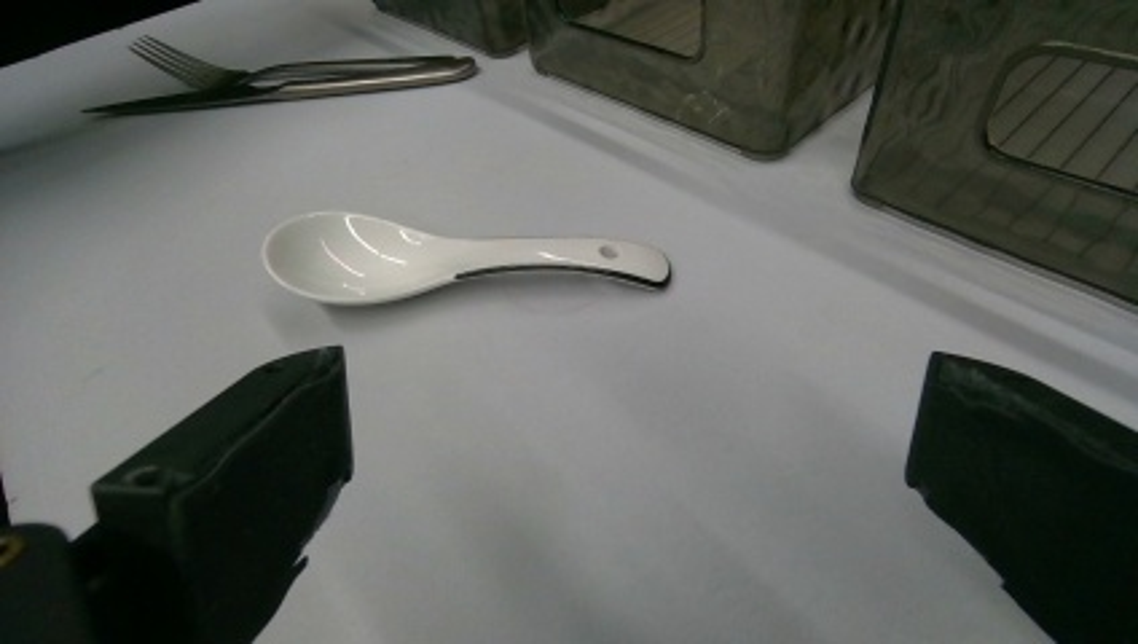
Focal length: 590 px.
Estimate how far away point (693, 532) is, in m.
0.134
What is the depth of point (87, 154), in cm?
31.3
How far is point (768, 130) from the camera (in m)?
0.215
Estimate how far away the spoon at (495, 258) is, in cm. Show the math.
Actual size ≈ 13.2 cm
Opposite edges: (264, 258), (666, 258)
Size in pixels = 666 - 264 = 402 px
Distance from the camera = focal length · actual size / size in pixels = 590 · 13.2 / 402 = 19.4 cm
